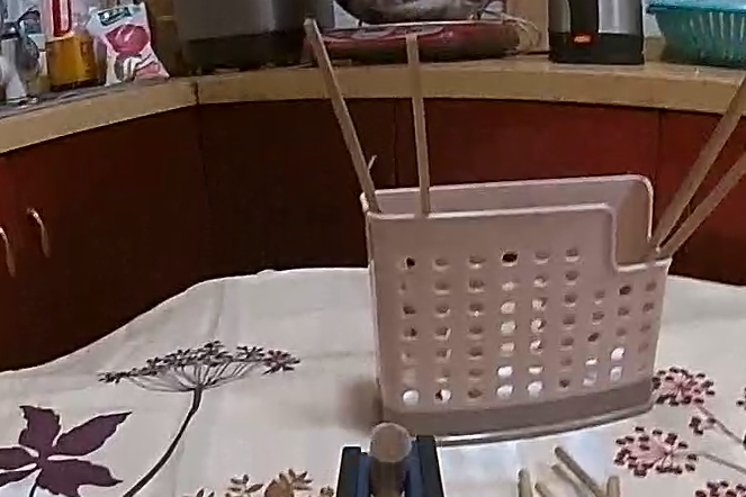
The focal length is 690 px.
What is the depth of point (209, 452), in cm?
42.4
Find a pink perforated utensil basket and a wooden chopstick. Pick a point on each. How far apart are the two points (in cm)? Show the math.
Pink perforated utensil basket: at (513, 297), depth: about 39.1 cm
Wooden chopstick: at (682, 236), depth: about 39.9 cm
Difference across the image: about 11.7 cm
Depth difference = 39.9 - 39.1 = 0.8 cm
Total distance = sqrt(difference across the image^2 + depth difference^2) = sqrt(11.7^2 + 0.8^2) = 11.7 cm
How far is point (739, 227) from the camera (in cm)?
77.8
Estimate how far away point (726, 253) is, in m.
0.798
